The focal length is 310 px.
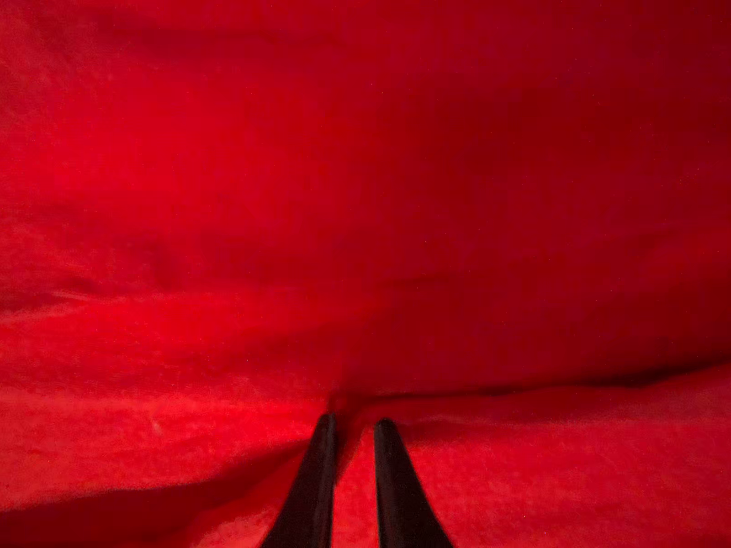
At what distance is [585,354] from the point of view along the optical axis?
3.27 inches

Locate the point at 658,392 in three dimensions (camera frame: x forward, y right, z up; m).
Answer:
(0.084, 0.074, -0.028)

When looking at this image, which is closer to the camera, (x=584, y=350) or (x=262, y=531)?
(x=584, y=350)

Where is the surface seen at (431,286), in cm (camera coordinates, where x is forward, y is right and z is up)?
(7.8, 1.6, -0.3)

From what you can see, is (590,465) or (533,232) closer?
(533,232)

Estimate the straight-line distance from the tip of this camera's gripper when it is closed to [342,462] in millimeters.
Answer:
10

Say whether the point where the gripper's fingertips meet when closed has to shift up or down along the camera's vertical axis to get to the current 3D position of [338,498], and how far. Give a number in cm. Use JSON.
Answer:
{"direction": "down", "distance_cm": 2.5}

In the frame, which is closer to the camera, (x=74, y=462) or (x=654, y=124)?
(x=654, y=124)

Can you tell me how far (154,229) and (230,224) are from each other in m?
0.020

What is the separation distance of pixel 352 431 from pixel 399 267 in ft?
0.171

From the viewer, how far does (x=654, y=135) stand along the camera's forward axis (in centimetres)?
6.6

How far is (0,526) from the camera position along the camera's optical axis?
0.122 meters

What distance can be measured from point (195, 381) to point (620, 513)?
0.445 feet

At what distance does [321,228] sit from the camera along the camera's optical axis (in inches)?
2.91

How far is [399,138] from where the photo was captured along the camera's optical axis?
0.067 metres

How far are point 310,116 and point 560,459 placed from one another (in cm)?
11.2

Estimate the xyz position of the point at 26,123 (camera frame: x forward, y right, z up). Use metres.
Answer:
(0.068, -0.082, 0.034)

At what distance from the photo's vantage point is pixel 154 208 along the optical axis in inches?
2.87

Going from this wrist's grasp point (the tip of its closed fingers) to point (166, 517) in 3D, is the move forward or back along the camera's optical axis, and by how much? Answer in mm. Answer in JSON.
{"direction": "forward", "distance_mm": 19}

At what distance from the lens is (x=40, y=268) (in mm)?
79

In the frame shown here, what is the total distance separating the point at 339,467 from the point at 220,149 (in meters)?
0.095

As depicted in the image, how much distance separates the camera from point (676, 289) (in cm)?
7.6

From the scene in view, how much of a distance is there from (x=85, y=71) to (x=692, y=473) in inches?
7.29

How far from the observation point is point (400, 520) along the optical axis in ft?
0.204

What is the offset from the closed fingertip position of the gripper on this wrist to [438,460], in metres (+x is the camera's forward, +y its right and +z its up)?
(0.002, 0.029, -0.006)
